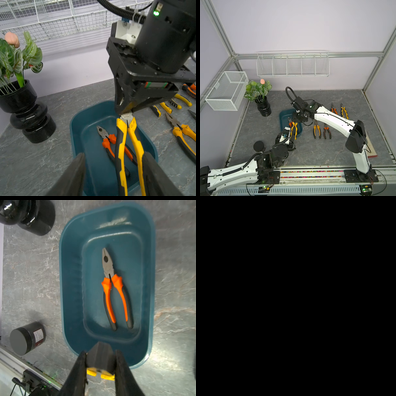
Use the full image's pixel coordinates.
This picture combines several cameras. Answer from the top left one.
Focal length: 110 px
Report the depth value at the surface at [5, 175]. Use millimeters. 344mm or so.
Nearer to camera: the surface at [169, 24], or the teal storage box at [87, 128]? Should be the surface at [169, 24].
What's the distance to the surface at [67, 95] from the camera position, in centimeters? Estimated at 61.1cm.
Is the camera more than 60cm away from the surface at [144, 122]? nope
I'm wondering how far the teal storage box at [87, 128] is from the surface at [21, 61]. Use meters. About 0.264m.
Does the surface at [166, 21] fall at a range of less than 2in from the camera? nope
